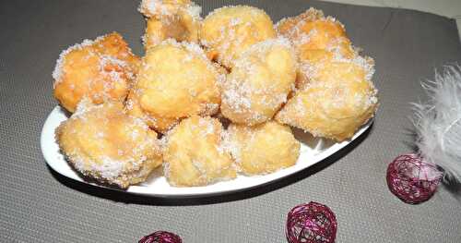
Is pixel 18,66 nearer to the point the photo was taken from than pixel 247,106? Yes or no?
no
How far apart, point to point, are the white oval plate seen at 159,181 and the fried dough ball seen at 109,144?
around 4.7 centimeters
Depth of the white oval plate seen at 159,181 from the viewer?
around 41.9 centimeters
